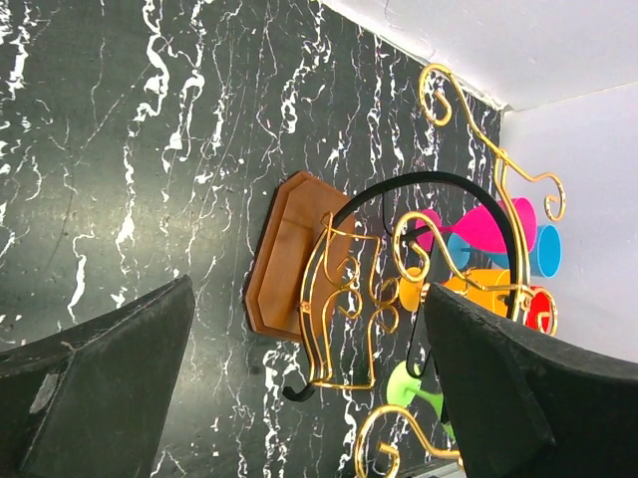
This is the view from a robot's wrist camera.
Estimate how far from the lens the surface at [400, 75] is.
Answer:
64.9cm from the camera.
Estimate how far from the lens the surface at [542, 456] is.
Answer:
7.3cm from the camera.
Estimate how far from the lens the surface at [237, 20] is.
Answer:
47.1cm from the camera.
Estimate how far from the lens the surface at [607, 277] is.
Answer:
69.0cm from the camera.
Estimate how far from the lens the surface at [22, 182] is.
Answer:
34.4cm from the camera.
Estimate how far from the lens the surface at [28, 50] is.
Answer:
34.6cm from the camera.
